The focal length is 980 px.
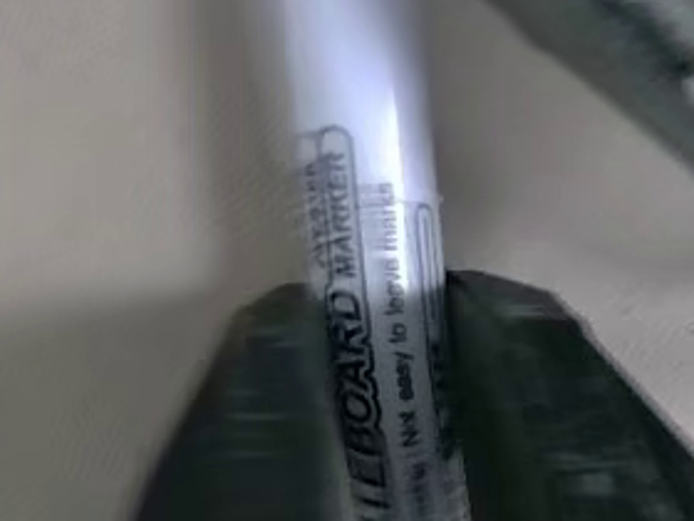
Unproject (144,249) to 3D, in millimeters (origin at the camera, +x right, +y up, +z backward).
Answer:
(-25, 1, -118)

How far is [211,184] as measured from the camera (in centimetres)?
11.7

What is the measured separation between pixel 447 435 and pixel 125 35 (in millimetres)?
59

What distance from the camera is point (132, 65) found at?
4.55 inches

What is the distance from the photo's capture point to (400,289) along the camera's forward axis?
98 mm

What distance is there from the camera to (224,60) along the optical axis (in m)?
0.12

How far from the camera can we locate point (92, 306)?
0.391 ft

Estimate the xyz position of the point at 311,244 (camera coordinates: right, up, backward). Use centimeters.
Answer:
(-0.4, 0.2, -10.0)

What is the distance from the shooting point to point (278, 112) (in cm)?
10.1

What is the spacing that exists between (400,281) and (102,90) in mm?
45

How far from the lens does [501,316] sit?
0.296 ft

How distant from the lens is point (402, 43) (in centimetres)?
9.8

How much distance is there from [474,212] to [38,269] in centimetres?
5.3

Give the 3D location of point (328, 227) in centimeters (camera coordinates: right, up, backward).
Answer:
(-0.2, 0.3, -9.9)

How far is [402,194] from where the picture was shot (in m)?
0.10

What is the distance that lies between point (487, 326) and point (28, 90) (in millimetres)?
63
